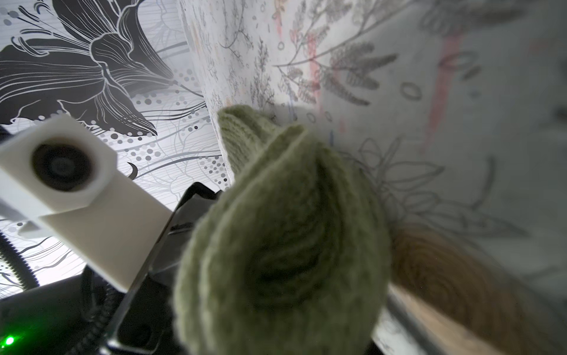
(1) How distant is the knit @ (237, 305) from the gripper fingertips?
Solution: 3.8 cm
